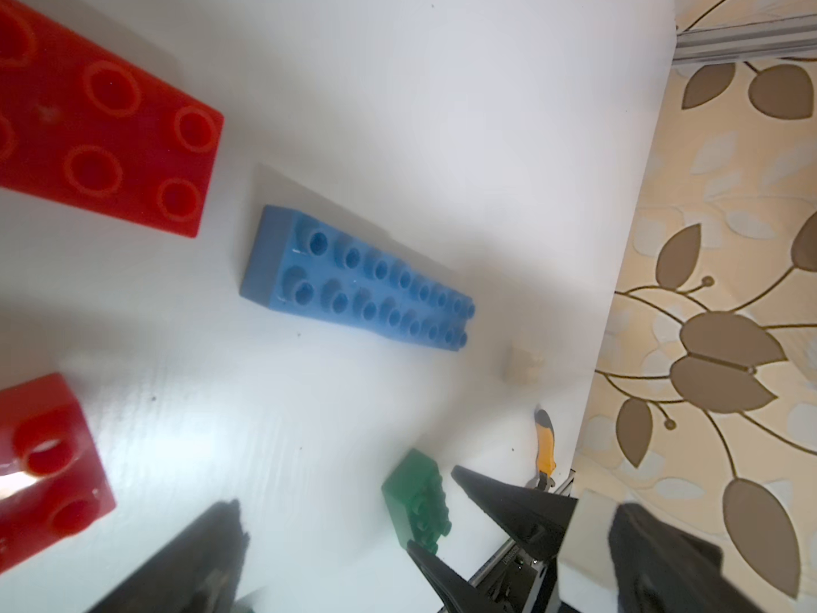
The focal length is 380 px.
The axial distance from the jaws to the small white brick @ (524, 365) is 213 mm.
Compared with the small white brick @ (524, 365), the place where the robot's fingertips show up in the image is lower.
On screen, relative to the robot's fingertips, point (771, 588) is lower.
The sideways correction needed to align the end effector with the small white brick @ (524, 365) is 84 mm to the right.
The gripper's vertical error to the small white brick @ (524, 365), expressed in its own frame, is 105 mm down.
